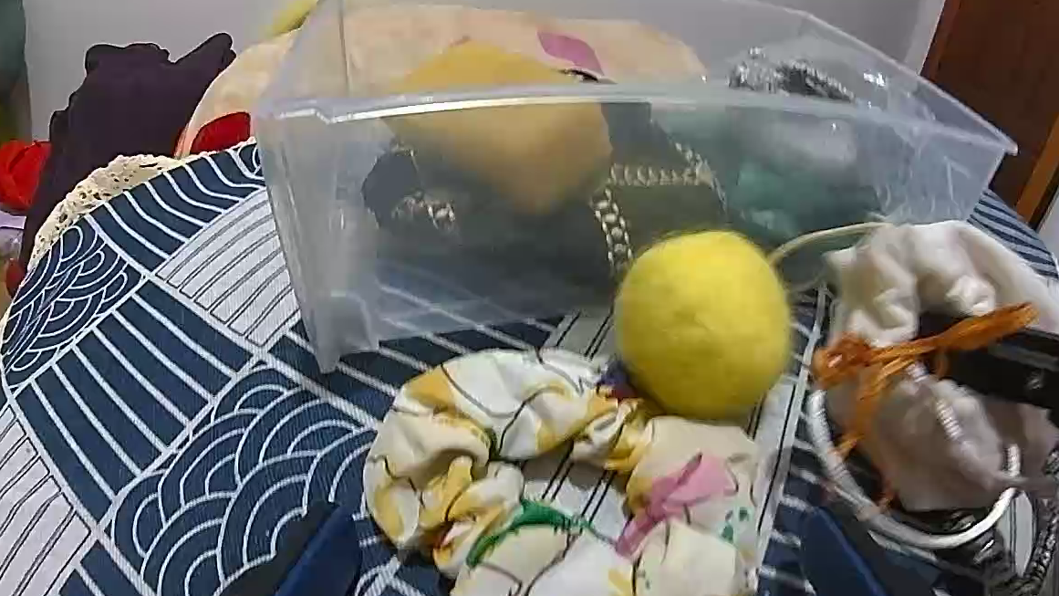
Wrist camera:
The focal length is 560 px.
For my lab report, what is the width of the yellow felt ball at (703, 319), in metres?
0.041
Find the distance between the yellow felt ball at (703, 319) and the blue patterned cloth at (160, 418). Use metres.
0.148
